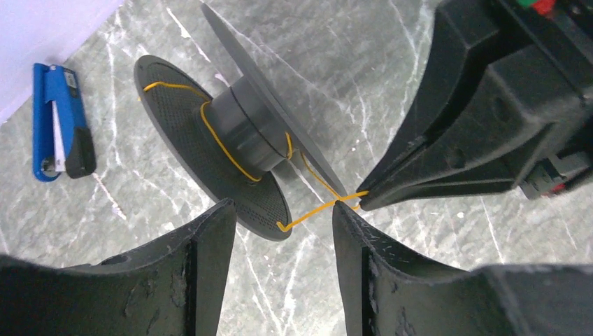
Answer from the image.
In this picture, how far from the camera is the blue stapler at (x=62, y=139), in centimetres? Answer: 38.7 cm
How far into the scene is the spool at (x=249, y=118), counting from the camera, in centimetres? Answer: 23.6 cm
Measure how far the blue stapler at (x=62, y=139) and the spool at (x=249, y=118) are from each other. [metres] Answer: 0.307 m
